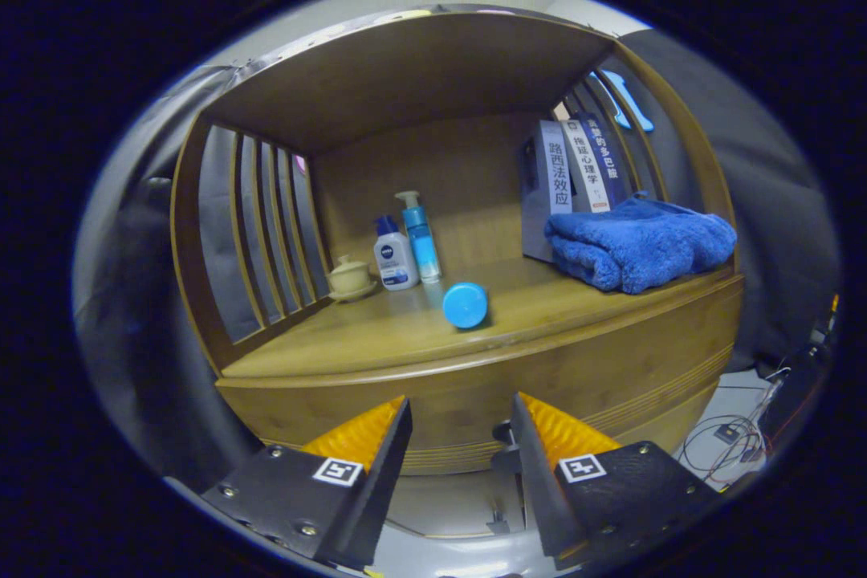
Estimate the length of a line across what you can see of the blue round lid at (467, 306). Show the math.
Actual size ~ 3.2 cm
Opposite edges: (442, 306), (488, 306)
Size in the image = 488 - 442 = 46 px
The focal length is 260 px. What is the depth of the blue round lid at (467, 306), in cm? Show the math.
Distance from the camera = focal length * actual size / size in the image = 260 * 3.2 / 46 = 18.1 cm
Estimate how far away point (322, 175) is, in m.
0.444
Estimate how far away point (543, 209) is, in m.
0.370
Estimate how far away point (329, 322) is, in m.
0.299
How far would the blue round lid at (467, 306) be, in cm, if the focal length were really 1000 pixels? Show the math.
Distance from the camera = focal length * actual size / size in the image = 1000 * 3.2 / 46 = 69.6 cm
